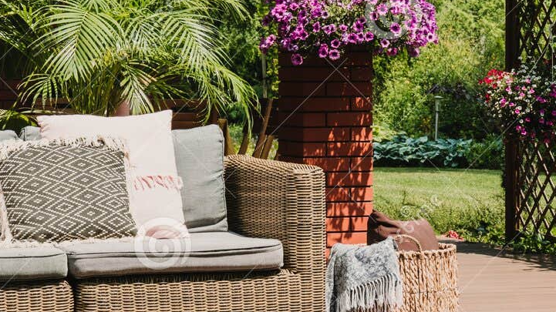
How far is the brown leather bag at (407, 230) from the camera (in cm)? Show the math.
Opposite edges: (367, 227), (438, 240)
Actual size ≈ 25.8 cm
Size in pixels = √((438 − 367)² + (240 − 227)²) = 72 px
Focal length ≈ 1410 px
Depth = focal length × actual size ÷ size in pixels = 1410 × 25.8 ÷ 72 = 505.2 cm
